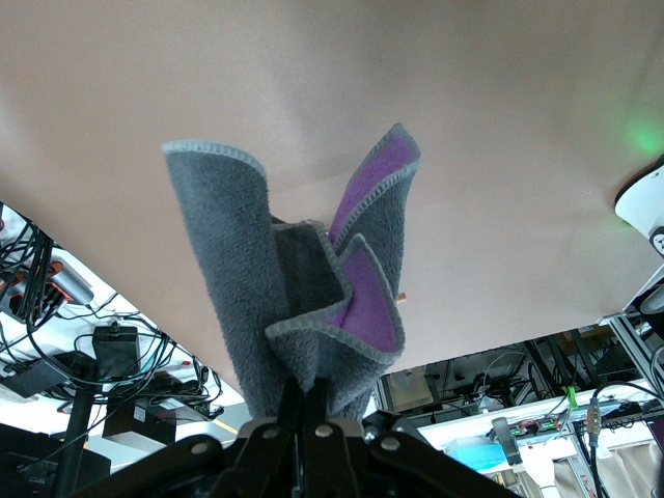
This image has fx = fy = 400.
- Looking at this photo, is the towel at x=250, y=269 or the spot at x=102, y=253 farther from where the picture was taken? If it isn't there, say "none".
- The spot at x=102, y=253
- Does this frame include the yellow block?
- Nope
